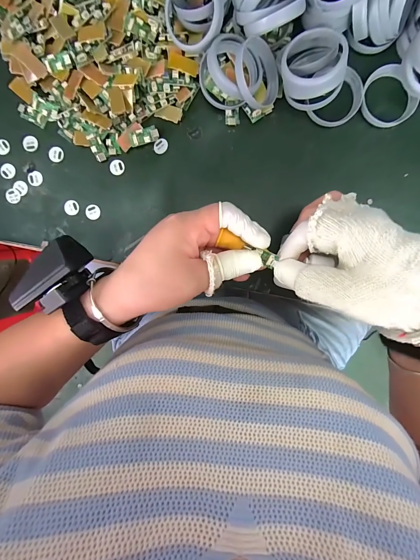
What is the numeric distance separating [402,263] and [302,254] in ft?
0.236

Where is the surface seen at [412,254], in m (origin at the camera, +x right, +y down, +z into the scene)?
(0.139, -0.018, 0.186)

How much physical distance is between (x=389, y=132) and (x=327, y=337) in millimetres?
310

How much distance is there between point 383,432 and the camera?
18.6 centimetres

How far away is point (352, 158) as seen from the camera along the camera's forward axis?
305mm

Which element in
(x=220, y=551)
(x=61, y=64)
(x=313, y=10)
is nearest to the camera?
(x=220, y=551)

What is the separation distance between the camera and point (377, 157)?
0.304m

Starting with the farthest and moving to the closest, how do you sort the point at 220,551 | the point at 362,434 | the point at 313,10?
the point at 313,10, the point at 362,434, the point at 220,551

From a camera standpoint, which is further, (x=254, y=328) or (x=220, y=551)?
(x=254, y=328)

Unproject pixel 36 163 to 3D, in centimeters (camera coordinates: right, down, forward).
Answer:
(-20.5, -13.7, 31.8)

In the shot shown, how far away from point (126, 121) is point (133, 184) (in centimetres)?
6.6

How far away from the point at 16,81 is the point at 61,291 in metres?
0.281

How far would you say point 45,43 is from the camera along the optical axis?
0.296m

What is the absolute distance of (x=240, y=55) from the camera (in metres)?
0.251

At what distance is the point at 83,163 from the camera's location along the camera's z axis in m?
0.314

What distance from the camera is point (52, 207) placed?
31.6 cm

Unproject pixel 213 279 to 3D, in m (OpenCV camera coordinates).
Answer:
(0.003, 0.000, 0.211)

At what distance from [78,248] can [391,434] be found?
0.274 metres

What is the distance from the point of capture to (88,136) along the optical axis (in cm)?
29.9

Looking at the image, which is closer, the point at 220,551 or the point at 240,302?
the point at 220,551

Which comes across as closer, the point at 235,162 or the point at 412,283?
the point at 412,283

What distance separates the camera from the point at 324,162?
1.006 feet

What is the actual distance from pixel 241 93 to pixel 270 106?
0.147ft
